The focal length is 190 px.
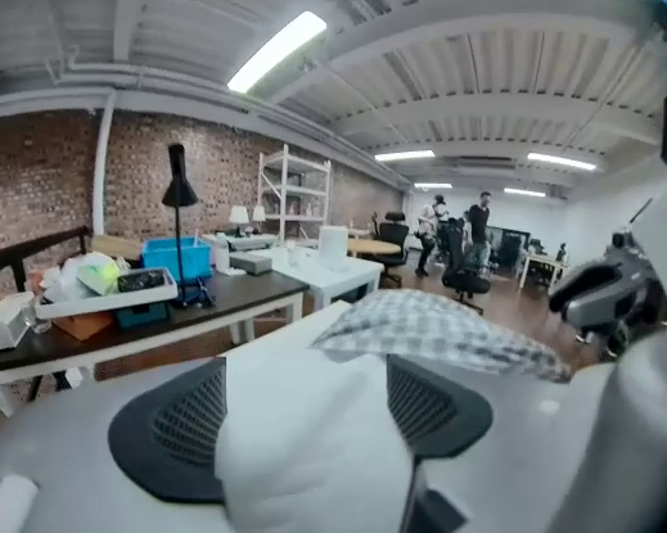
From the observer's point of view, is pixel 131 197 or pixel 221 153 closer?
pixel 131 197

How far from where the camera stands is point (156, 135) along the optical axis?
58.39 inches

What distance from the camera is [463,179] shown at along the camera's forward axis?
191.35 inches

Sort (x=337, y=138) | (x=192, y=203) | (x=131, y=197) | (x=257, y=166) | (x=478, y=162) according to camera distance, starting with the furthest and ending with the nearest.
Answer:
(x=478, y=162), (x=337, y=138), (x=257, y=166), (x=131, y=197), (x=192, y=203)

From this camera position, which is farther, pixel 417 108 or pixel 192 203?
pixel 417 108

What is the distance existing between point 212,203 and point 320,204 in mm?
1980

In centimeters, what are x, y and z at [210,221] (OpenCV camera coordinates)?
(-167.4, -62.2, 229.7)

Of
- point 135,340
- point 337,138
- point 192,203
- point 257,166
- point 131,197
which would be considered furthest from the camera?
point 337,138

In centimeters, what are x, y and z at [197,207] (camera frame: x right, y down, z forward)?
(-177.3, -78.7, 212.1)

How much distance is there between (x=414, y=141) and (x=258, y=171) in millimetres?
3450

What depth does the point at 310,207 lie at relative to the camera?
9.756 ft

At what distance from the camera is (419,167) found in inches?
192.03

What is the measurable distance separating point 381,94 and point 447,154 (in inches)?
83.15

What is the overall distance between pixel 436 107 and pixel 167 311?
11.888ft

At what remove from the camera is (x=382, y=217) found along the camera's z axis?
19.472ft

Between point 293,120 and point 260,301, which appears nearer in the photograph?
point 260,301

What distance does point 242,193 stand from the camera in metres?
2.58

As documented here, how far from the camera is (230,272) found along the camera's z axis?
33.27 inches

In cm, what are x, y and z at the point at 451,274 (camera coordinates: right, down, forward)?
(146.7, 9.8, 226.6)

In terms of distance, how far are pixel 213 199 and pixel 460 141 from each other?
15.503 feet

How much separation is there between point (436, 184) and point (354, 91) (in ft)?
14.05

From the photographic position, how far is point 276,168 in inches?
113.39

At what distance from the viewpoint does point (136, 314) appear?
13.83 inches
